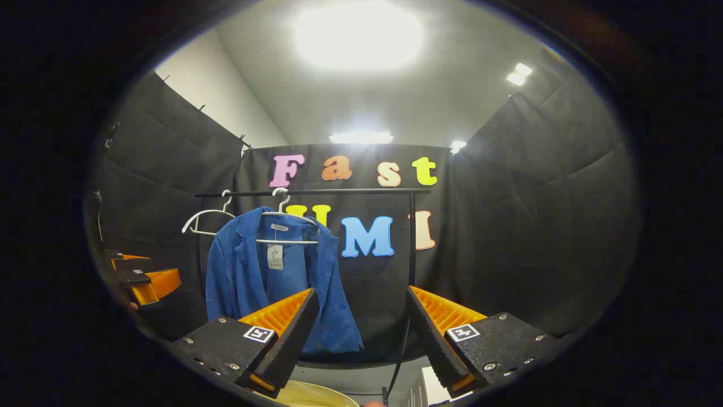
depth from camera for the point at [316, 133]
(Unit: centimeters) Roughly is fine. 281 cm
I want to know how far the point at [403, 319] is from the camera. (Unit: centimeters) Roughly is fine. 93 cm
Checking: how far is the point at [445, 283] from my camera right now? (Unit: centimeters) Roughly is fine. 101 cm
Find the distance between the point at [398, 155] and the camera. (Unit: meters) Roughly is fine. 1.34 m
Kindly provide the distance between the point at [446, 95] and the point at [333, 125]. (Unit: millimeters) 1833 mm
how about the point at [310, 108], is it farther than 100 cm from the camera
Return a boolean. true
